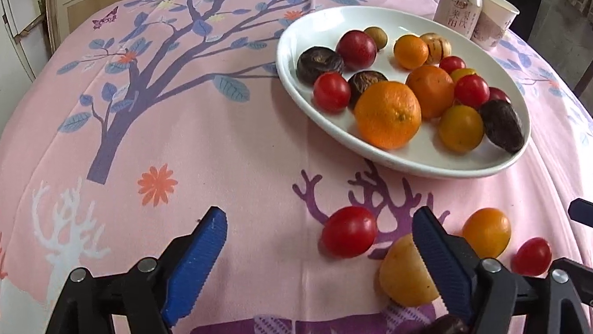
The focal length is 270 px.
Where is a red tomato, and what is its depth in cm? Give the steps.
Location: (348, 231)
Edge pixels: (321, 232), (378, 232)
Apparent span = 378 - 321 = 57 px
True span ~ 3.1 cm
Depth = focal length * true span / apparent span = 270 * 3.1 / 57 = 14.7 cm
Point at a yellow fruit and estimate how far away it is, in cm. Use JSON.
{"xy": [405, 271], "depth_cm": 11.8}
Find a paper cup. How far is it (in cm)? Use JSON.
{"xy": [495, 18], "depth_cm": 30.5}
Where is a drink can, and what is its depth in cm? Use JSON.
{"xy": [458, 2], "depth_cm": 29.8}
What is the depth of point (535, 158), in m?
0.212
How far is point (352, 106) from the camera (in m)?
0.212
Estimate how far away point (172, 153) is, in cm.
18.0
